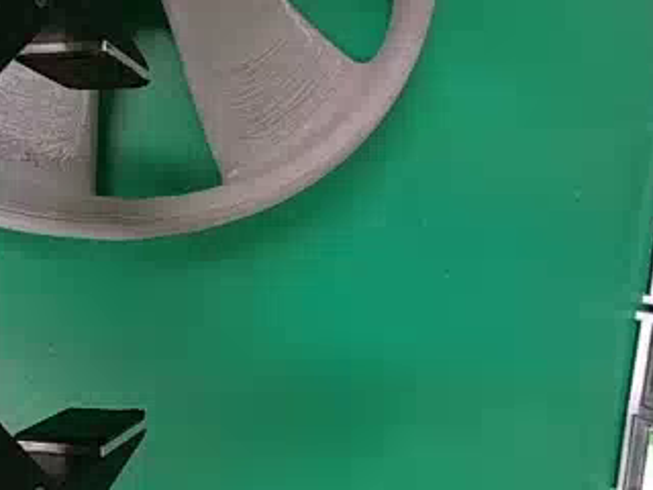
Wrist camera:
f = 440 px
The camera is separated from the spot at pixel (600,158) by 33.9 centimetres.
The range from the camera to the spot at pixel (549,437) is 33.3 centimetres.
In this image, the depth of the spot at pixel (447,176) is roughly 28.1 centimetres.
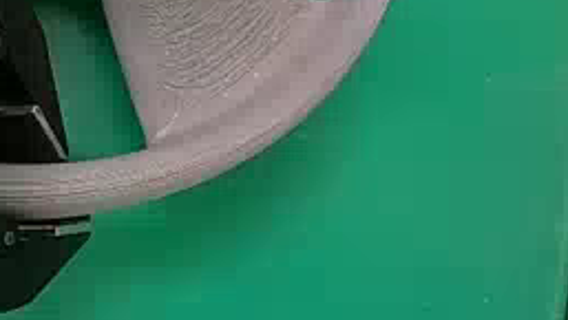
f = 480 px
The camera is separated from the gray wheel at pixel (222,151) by 14.0 centimetres.
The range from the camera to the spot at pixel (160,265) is 20.9 centimetres.
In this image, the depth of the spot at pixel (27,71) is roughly 11.8 centimetres.
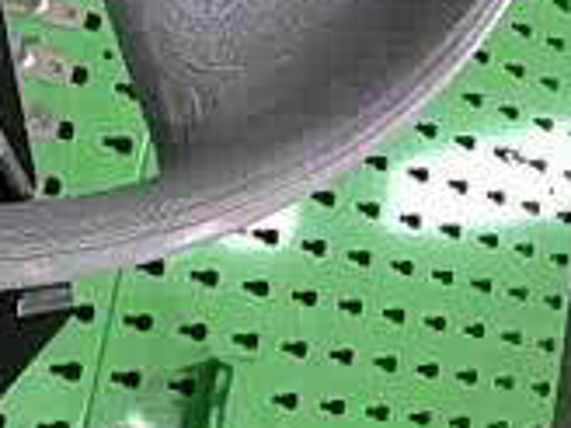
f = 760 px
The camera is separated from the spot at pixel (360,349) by 74.3 centimetres.
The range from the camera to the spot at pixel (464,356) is 78.2 centimetres.
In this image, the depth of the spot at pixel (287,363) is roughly 71.7 centimetres.
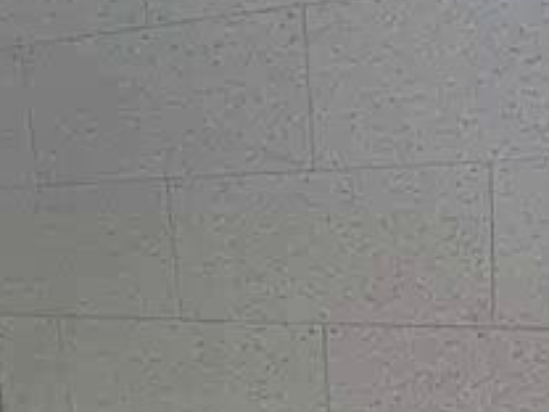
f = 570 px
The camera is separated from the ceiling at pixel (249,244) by 110.8 centimetres.
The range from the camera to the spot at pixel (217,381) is 118.0 centimetres.
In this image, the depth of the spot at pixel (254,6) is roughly 101.9 centimetres.
